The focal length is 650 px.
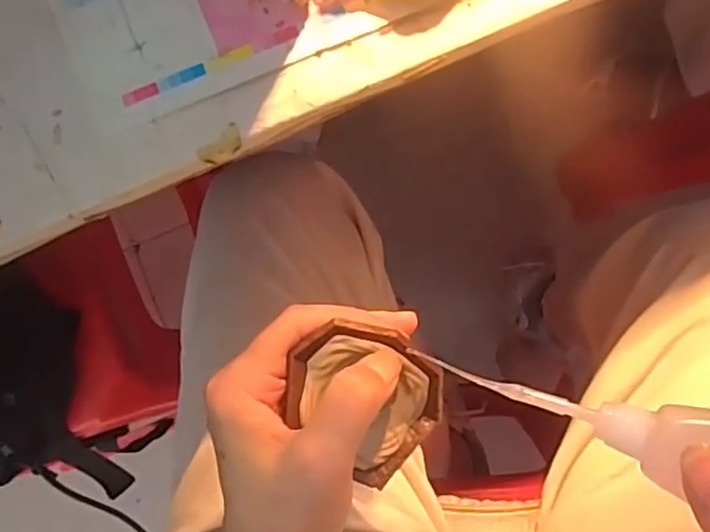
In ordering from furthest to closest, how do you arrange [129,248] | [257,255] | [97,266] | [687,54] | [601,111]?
[129,248] → [601,111] → [687,54] → [97,266] → [257,255]

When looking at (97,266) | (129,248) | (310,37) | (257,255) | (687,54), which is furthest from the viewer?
(129,248)

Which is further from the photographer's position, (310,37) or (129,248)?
(129,248)

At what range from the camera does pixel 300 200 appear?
1.417 feet

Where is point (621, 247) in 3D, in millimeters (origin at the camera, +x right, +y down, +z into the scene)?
(206, -14, 501)

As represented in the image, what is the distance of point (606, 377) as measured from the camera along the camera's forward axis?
432mm

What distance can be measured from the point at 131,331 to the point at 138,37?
13.57 inches

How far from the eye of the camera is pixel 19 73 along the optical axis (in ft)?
0.856

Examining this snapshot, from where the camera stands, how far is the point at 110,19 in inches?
10.15

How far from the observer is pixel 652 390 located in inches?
16.39

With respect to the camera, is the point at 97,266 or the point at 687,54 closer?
the point at 97,266

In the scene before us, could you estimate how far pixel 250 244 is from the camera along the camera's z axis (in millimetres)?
402

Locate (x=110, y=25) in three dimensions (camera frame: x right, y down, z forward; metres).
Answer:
(-0.097, -0.096, 0.258)

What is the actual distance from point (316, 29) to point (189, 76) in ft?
0.178

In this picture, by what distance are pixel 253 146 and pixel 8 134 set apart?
97 millimetres

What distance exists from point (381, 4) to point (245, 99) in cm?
6.6

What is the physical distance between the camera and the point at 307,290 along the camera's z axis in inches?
16.00

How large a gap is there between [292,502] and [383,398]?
5.0cm

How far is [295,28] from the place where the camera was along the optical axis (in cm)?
25.7

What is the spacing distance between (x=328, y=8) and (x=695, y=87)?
2.090 ft

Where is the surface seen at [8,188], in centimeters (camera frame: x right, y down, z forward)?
(-13.7, -3.1, 25.8)

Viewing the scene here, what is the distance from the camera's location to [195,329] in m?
0.431

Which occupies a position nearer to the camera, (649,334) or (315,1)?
(315,1)
